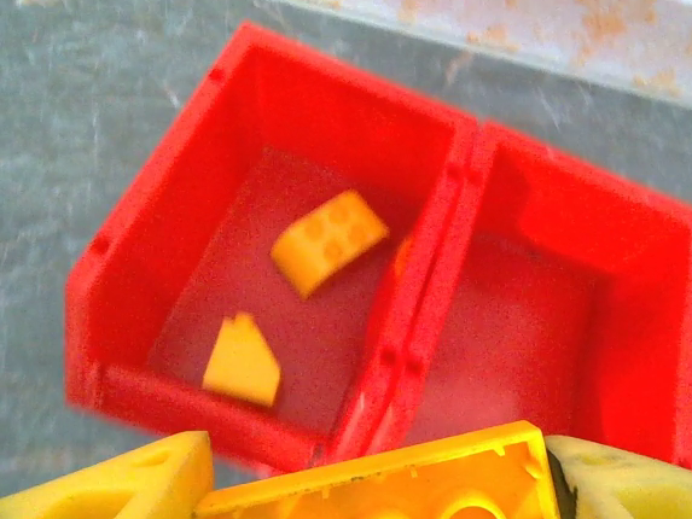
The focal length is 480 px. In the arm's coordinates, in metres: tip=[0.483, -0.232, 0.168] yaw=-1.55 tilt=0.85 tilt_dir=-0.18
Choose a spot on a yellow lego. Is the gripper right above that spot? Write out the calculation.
Yellow lego: pixel (323, 241)
Spot straight below the gripper: (386, 458)
Error right in the picture: about -0.006 m
Error up in the picture: about 0.107 m
Picture right, in the arm's axes = (cos(yaw), sin(yaw)) = (cos(-1.55), sin(-1.55)) = (0.021, -1.000)
Picture up, in the arm's axes = (-sin(yaw), cos(yaw)) = (1.000, 0.021)
Move = error right * picture right + error up * picture up = -0.006 * (0.021, -1.000) + 0.107 * (1.000, 0.021) = (0.107, 0.008) m
New position = tip + move = (0.483, -0.232) + (0.107, 0.008) = (0.590, -0.224) m
Distance to move = sqrt(0.107^2 + 0.008^2) = 0.107 m
Lined up (within 0.02 m)? 0.107 >= 0.02, so no
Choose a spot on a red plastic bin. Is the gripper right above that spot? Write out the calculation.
Red plastic bin: pixel (285, 127)
Spot straight below the gripper: (386, 458)
Error right in the picture: about -0.029 m
Error up in the picture: about 0.170 m
Picture right, in the arm's axes = (cos(yaw), sin(yaw)) = (cos(-1.55), sin(-1.55)) = (0.021, -1.000)
Picture up, in the arm's axes = (-sin(yaw), cos(yaw)) = (1.000, 0.021)
Move = error right * picture right + error up * picture up = -0.029 * (0.021, -1.000) + 0.170 * (1.000, 0.021) = (0.169, 0.033) m
New position = tip + move = (0.483, -0.232) + (0.169, 0.033) = (0.652, -0.199) m
Distance to move = sqrt(0.169^2 + 0.033^2) = 0.172 m
Lined up (within 0.02 m)? 0.172 >= 0.02, so no
